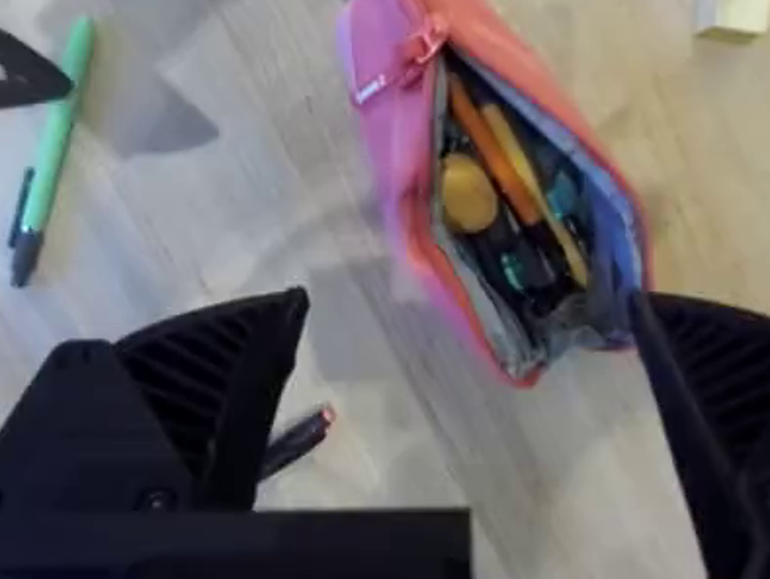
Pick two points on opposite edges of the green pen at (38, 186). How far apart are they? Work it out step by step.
Real size ≈ 14.5 cm
Edges: (12, 285), (85, 19)
Size in pixels = sqrt((85 - 12)^2 + (285 - 19)^2) = 276 px
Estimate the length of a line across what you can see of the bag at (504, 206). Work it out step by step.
Real size ≈ 21.9 cm
Edges: (348, 2), (612, 347)
Size in pixels = sqrt((612 - 348)^2 + (347 - 2)^2) = 434 px
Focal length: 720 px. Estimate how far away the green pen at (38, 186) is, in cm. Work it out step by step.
Distance from the camera = focal length * real size / size in pixels = 720 * 14.5 / 276 = 37.8 cm
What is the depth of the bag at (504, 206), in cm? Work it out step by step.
Distance from the camera = focal length * real size / size in pixels = 720 * 21.9 / 434 = 36.3 cm
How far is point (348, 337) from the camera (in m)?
0.406
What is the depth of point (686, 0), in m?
0.397
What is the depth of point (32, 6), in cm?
37.1
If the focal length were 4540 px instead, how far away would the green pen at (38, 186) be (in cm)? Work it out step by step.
Distance from the camera = focal length * real size / size in pixels = 4540 * 14.5 / 276 = 238.5 cm
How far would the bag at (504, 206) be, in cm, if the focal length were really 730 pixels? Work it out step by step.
Distance from the camera = focal length * real size / size in pixels = 730 * 21.9 / 434 = 36.8 cm
